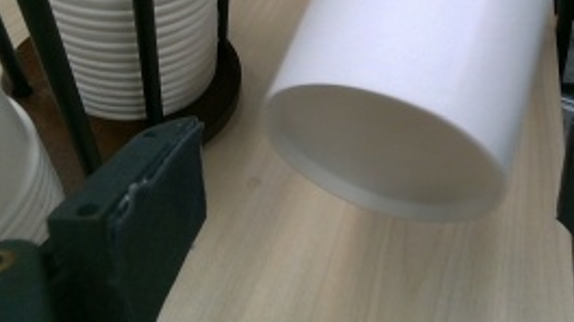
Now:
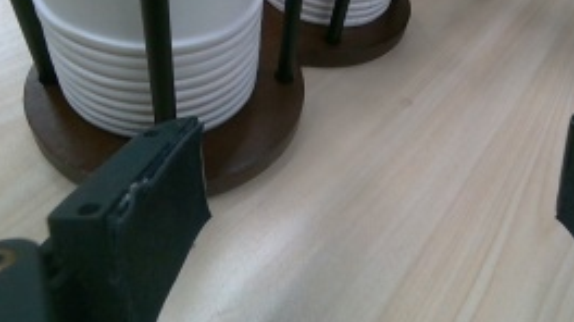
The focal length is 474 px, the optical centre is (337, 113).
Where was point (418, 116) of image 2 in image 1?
[269, 195]
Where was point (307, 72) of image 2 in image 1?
hidden
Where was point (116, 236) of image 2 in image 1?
on the gripper
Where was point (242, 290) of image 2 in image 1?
out of view
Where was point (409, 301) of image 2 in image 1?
out of view
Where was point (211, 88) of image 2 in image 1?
hidden
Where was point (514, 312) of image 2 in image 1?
out of view
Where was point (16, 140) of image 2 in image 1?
out of view
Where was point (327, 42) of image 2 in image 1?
hidden
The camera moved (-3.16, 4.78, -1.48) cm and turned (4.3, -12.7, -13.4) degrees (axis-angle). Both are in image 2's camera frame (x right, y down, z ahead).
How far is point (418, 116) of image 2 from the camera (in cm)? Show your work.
Same point in image 1: (269, 195)
Lens distortion: small
Corrected for the turn = (269, 195) rotated by (-4.3, 12.7, 13.4) degrees = (352, 225)
Parallax in y = 225 - 116 = 109 px
Pixels from centre = 225 - 113 = 112 px
Depth = (focal length · move down - pixels from centre · move ahead) / parallax = (474 · 4.78 - 112 · (-1.48)) / 109 = (2265.72 - (-165.76)) / 109 = 2431.48 / 109 = 22.3 cm
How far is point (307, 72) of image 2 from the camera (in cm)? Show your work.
Same point in image 1: hidden, so can't triangulate
Estimated depth ≈ 22.8 cm
